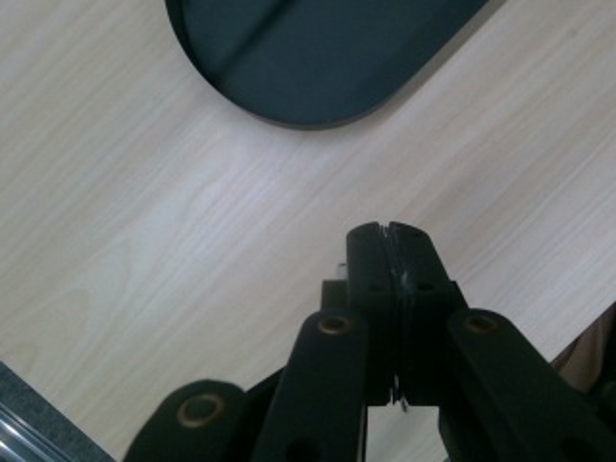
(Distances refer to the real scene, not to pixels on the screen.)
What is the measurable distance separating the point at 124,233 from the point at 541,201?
0.267 m

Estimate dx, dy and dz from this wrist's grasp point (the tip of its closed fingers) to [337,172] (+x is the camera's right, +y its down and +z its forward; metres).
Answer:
(-0.001, -0.044, 0.150)

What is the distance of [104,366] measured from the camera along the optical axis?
0.931 ft

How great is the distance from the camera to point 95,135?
10.54 inches

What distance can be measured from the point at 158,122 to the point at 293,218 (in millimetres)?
101

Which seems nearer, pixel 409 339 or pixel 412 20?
pixel 409 339

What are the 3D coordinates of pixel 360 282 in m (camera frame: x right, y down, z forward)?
(0.011, 0.010, 0.085)

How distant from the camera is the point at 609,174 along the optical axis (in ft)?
0.829

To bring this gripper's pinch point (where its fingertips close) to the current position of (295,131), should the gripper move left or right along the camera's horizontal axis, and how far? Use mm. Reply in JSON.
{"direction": "left", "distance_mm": 27}

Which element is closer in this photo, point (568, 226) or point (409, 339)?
point (409, 339)

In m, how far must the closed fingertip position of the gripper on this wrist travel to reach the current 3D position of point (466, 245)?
0.172

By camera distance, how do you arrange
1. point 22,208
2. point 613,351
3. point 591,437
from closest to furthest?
point 591,437, point 22,208, point 613,351

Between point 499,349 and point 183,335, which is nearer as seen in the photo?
point 499,349

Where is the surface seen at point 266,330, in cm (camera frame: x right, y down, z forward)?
(-2.6, 6.5, 27.6)

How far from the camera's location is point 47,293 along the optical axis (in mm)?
280

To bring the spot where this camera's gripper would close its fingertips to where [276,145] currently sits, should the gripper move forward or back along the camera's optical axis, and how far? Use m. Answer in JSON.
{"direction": "forward", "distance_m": 0.150}

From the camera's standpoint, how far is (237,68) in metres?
0.257

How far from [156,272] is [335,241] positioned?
11.6 cm

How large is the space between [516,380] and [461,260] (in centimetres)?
22.0

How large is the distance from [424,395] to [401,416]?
0.221m

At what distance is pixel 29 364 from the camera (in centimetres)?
28.6

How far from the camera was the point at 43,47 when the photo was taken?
0.865 ft

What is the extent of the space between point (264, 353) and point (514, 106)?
0.740 feet

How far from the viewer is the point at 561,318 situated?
264 millimetres

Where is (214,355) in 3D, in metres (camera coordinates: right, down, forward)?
(-0.060, 0.081, 0.279)

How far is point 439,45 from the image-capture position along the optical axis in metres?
0.250

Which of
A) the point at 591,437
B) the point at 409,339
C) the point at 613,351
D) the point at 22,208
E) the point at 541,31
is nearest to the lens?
the point at 591,437
